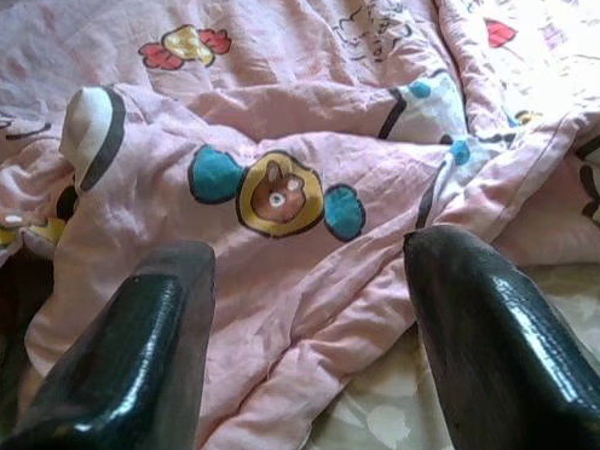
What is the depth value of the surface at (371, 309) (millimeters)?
About 332 mm.
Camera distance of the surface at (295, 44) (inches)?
The camera is 23.1 in from the surface at (295, 44).
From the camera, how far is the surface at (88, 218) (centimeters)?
About 29.1 cm from the camera.
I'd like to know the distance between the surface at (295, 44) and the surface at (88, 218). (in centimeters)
That's roughly 38.4 cm.
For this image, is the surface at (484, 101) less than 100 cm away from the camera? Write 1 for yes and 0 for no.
1
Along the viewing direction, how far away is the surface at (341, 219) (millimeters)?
Depth: 366 mm.
